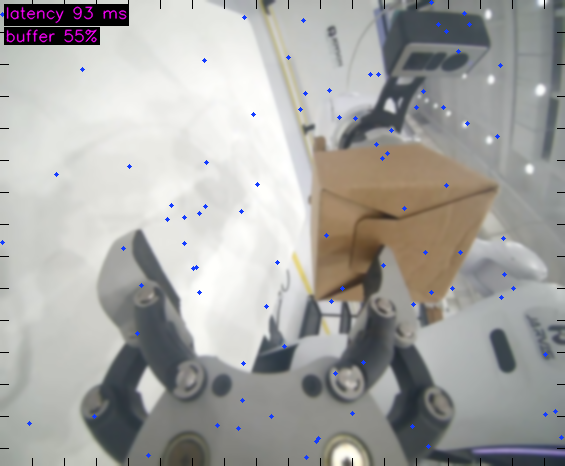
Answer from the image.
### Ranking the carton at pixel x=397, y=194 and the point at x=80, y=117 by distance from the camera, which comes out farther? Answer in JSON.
{"estimate": "point at x=80, y=117"}

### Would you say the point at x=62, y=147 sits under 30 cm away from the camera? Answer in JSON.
{"estimate": true}

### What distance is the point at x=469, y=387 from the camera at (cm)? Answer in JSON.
{"estimate_cm": 29.2}

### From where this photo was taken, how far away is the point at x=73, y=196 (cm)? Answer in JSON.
{"estimate_cm": 17.7}

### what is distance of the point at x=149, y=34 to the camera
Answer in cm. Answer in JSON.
{"estimate_cm": 25.5}

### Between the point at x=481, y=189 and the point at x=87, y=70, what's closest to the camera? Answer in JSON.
{"estimate": "point at x=481, y=189"}

